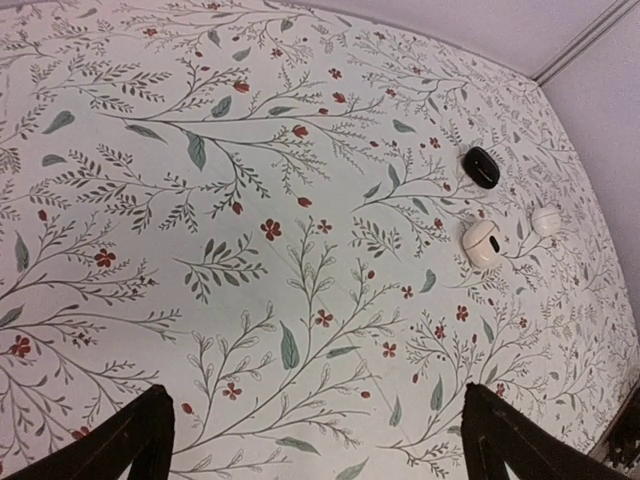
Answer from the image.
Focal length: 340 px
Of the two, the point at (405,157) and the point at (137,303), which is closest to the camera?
point at (137,303)
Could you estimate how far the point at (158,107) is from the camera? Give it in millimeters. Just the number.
264
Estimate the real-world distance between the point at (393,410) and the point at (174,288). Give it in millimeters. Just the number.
192
